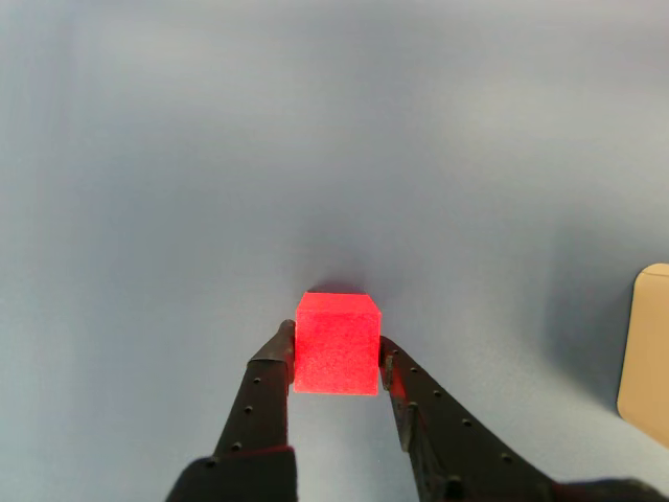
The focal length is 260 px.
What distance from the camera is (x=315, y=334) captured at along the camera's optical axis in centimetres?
12.1

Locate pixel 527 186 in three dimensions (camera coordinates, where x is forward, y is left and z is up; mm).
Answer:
(159, -124, 40)

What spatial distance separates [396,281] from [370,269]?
0.060 feet

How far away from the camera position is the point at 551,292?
0.531 ft

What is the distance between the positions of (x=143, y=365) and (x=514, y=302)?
242mm

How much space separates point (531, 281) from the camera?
16.2 cm

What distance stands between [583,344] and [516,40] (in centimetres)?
19.5

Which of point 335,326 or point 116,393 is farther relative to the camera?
point 116,393

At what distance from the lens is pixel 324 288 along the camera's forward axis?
163 millimetres

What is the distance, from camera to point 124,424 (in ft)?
0.557

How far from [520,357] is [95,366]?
276 mm

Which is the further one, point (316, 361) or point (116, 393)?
point (116, 393)

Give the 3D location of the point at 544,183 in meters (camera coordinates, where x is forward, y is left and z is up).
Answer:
(0.158, -0.134, 0.042)

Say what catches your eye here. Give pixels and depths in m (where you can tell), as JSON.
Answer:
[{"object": "red cube", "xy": [335, 341], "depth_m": 0.121}, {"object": "box", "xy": [645, 355]}]

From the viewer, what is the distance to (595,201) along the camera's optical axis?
0.520ft

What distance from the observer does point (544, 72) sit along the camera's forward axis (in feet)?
0.509

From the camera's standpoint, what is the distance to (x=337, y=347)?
12.1cm
